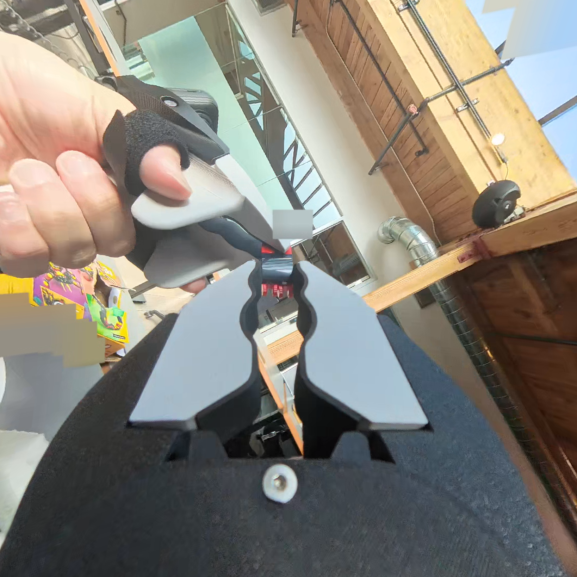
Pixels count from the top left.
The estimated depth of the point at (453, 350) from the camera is 3.95 metres.
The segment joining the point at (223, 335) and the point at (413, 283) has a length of 2.78 metres.
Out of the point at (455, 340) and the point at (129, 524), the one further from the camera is the point at (455, 340).
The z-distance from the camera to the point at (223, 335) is 0.08 metres.
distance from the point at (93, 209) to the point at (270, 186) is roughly 4.24 metres
